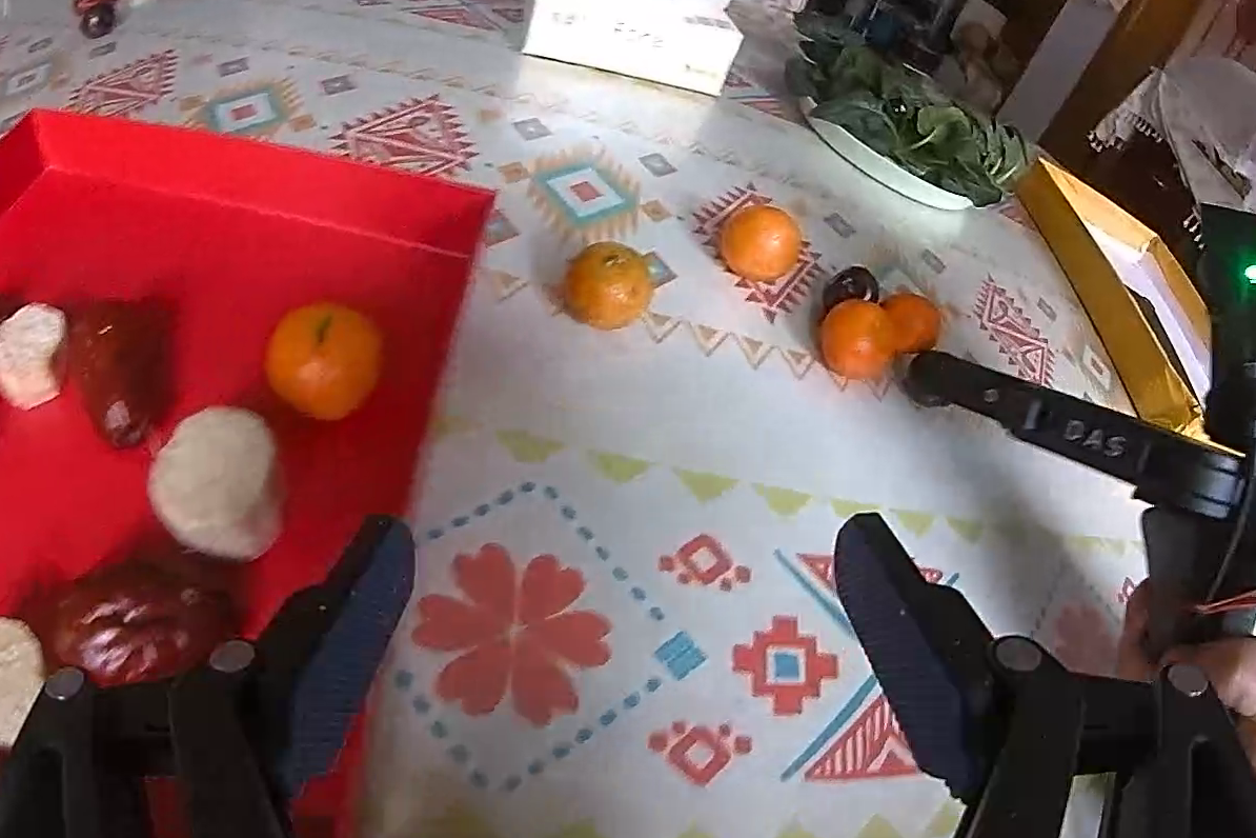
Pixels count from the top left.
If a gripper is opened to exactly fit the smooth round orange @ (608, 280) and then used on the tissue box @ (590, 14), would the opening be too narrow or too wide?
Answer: Too narrow
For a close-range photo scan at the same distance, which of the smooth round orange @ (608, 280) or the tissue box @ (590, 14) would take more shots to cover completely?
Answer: The tissue box
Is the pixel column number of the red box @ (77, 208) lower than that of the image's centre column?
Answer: Yes
